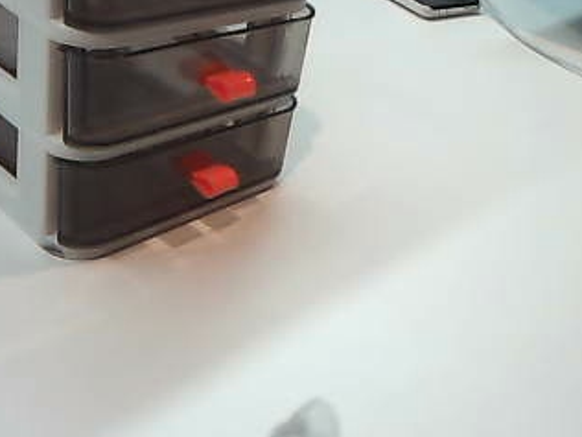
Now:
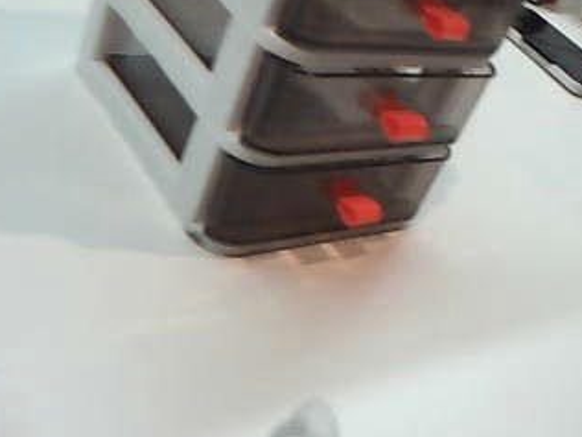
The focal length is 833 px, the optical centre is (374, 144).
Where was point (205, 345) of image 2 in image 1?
[81, 352]
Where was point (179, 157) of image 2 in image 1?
[15, 174]
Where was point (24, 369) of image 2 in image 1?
out of view
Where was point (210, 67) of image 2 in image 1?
[16, 76]
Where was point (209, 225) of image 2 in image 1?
[62, 234]
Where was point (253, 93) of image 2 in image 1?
[62, 90]
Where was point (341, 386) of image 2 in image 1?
[231, 352]
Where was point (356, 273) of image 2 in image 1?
[230, 242]
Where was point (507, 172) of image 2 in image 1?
[370, 107]
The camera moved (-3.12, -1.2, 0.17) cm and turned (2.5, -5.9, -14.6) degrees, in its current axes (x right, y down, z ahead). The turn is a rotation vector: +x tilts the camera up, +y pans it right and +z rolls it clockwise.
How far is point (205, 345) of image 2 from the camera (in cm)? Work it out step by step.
Same point in image 1: (81, 352)
Lens distortion: small
Without the rotation = (81, 352) rotated by (-2.5, 5.9, 14.6) degrees = (125, 315)
Disparity in x = 125 − 205 = -80 px
Pixels from centre = 125 − 374 = -249 px
Depth = (focal length × move right − pixels from centre × move ahead) / disparity = (833 × (-3.12) − (-249) × 0.17) / (-80) = (-2598.96 − (-42.33)) / (-80) = -2556.63 / (-80) = 32.0 cm
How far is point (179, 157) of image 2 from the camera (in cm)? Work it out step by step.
Same point in image 1: (15, 174)
Lens distortion: small
Without the rotation = (15, 174) rotated by (-2.5, 5.9, 14.6) degrees = (111, 131)
Disparity in x = 111 − 179 = -68 px
Pixels from centre = 111 − 374 = -263 px
Depth = (focal length × move right − pixels from centre × move ahead) / disparity = (833 × (-3.12) − (-263) × 0.17) / (-68) = (-2598.96 − (-44.71)) / (-68) = -2554.25 / (-68) = 37.6 cm
